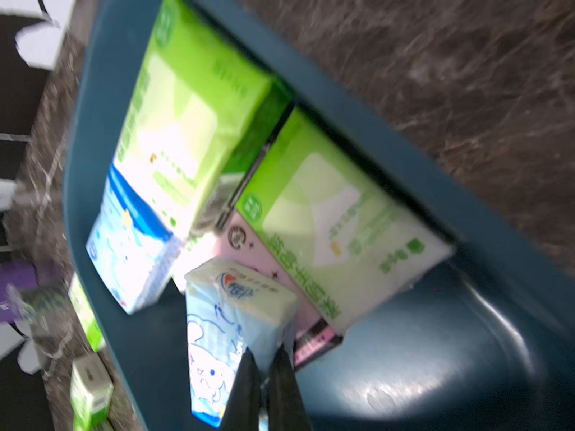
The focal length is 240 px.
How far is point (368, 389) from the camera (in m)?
0.121
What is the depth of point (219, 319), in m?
0.095
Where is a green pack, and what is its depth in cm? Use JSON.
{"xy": [208, 105], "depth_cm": 8.2}
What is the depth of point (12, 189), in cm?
53.1
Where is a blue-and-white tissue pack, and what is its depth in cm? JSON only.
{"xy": [242, 309], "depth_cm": 8.8}
